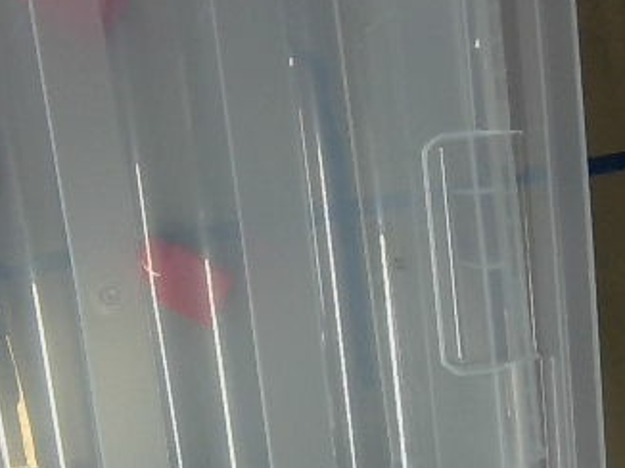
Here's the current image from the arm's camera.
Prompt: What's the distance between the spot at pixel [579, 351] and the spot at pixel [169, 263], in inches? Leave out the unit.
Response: 7.8

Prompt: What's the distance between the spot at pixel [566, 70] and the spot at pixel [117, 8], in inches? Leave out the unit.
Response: 8.5

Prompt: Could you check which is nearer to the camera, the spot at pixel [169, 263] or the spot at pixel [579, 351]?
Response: spot at pixel [579, 351]

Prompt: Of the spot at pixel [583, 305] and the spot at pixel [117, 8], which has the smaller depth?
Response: spot at pixel [583, 305]

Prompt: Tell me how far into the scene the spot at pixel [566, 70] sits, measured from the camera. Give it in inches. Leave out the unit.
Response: 11.6

